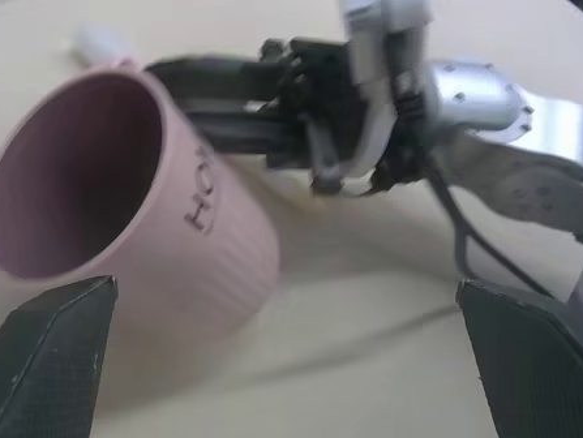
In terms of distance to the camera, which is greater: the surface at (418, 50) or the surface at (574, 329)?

The surface at (418, 50)

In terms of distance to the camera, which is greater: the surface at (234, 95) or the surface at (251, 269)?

The surface at (234, 95)

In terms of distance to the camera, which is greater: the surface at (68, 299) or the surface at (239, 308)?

The surface at (239, 308)

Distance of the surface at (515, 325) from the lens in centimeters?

Roughly 8.3 cm

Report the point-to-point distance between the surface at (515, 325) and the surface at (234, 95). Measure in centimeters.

Roughly 19.4 cm

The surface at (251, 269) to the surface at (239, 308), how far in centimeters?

Roughly 1.7 cm

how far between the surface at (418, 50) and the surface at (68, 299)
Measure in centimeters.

Roughly 17.1 cm

